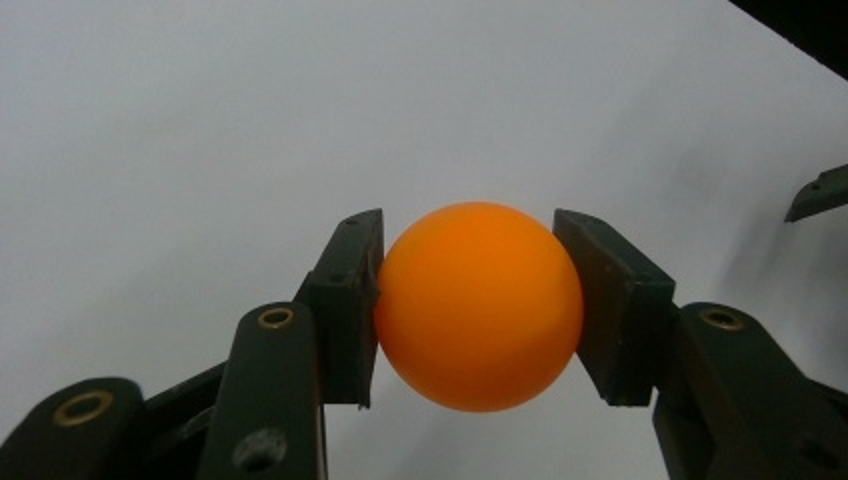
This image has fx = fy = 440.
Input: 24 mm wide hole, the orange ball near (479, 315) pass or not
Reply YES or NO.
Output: NO
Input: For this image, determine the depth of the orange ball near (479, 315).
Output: Approximately 8.0 cm
